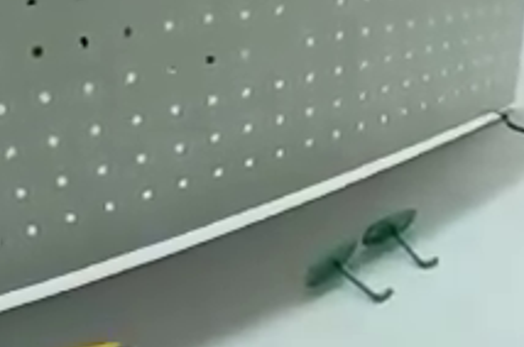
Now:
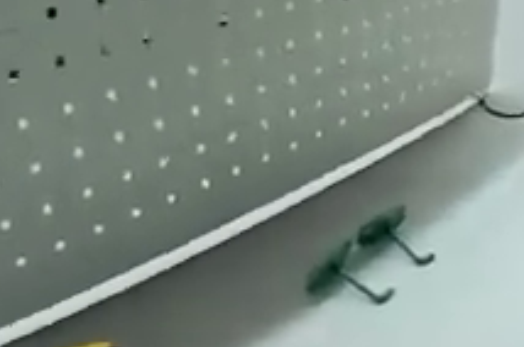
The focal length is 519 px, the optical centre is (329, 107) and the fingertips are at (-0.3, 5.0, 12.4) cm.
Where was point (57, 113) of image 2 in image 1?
[77, 91]
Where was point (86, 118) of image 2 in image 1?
[105, 98]
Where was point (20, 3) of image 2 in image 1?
out of view
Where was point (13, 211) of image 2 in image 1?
[29, 180]
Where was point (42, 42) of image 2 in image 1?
[66, 23]
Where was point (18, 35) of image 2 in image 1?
[42, 14]
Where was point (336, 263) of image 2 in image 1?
[339, 260]
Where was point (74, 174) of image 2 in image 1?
[90, 151]
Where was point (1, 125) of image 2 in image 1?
[22, 98]
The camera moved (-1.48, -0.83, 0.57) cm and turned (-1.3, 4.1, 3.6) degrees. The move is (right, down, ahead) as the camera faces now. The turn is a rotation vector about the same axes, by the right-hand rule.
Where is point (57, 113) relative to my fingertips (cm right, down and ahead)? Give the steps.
Same point in image 1: (77, 91)
Lens distortion: too large to triangulate
Estimated depth ≈ 24.3 cm
Right of the camera ≈ -14.1 cm
Down from the camera ≈ 0.3 cm
From the fingertips = (right, down, depth) − fingertips = (-14.1, 0.3, 24.3) − (-0.3, 5.0, 12.4) = (-13.8, -4.7, 11.9) cm
Is that point where the fingertips would close? no
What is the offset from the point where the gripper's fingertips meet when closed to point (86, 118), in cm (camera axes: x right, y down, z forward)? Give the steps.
Same point in image 1: (105, 98)
Lens distortion: too large to triangulate
Estimated depth ≈ 25.7 cm
Right of the camera ≈ -13.0 cm
Down from the camera ≈ 0.6 cm
From the fingertips = (right, down, depth) − fingertips = (-13.0, 0.6, 25.7) − (-0.3, 5.0, 12.4) = (-12.7, -4.4, 13.3) cm
Is that point where the fingertips would close? no
